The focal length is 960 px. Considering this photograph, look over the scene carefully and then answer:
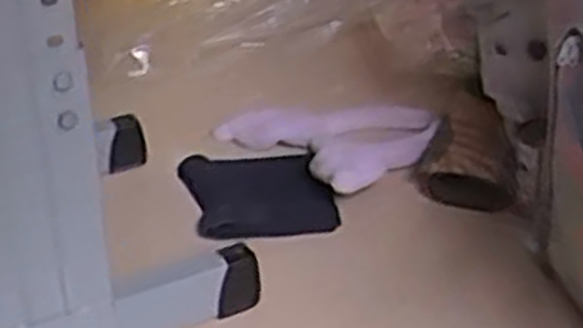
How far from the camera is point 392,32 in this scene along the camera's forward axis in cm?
125.4

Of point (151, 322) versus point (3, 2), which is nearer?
point (3, 2)

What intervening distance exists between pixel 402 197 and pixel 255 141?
202 millimetres

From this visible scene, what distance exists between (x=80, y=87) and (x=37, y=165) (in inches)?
2.58

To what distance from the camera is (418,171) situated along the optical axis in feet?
3.387

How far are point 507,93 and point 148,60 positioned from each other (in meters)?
0.483

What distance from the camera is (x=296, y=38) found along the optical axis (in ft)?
4.507

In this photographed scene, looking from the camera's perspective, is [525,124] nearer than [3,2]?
No

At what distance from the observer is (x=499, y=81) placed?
1.028 m

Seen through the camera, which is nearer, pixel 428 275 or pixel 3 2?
pixel 3 2

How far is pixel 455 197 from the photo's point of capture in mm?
1015

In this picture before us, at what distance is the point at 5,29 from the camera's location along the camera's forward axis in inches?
25.93

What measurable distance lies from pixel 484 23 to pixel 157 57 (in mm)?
435

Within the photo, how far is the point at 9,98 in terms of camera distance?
67.6 cm

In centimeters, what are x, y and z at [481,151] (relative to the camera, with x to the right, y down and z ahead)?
(20.6, -1.3, 103.3)

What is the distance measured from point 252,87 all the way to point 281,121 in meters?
0.227

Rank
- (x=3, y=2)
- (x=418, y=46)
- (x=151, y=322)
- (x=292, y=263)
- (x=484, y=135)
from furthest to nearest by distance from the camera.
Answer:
(x=418, y=46) > (x=484, y=135) > (x=292, y=263) > (x=151, y=322) > (x=3, y=2)

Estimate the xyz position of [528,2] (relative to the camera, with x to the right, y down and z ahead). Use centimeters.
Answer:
(25.3, -17.2, 100.8)

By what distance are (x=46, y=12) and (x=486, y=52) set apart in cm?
53.5

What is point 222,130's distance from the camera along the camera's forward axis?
1138 mm

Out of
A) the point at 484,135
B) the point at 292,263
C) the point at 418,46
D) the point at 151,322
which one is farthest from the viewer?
the point at 418,46

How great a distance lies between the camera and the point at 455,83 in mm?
1122

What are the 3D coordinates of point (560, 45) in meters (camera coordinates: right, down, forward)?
(0.225, -0.099, 0.789)
